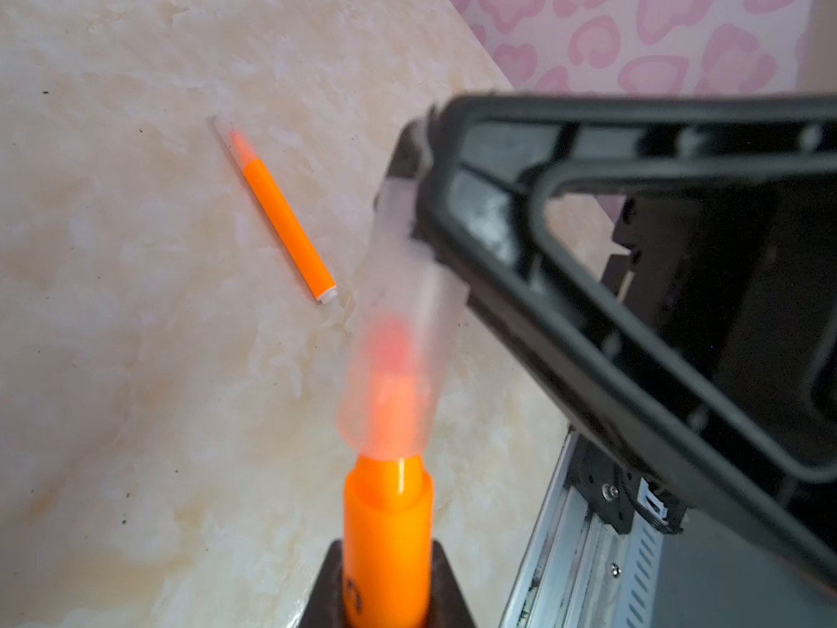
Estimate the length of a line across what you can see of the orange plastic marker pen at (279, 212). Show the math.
Physical size ~ 14.1 cm
Edges: (221, 113), (330, 300)
Apparent size = sqrt((330 - 221)**2 + (300 - 113)**2) = 216 px
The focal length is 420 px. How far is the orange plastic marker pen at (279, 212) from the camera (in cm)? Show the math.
Depth = focal length * physical size / apparent size = 420 * 14.1 / 216 = 27.4 cm
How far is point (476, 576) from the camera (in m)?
0.271
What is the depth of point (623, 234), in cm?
9.9
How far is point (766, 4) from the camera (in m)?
0.431
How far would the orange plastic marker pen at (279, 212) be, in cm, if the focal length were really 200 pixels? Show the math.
Depth = focal length * physical size / apparent size = 200 * 14.1 / 216 = 13.1 cm
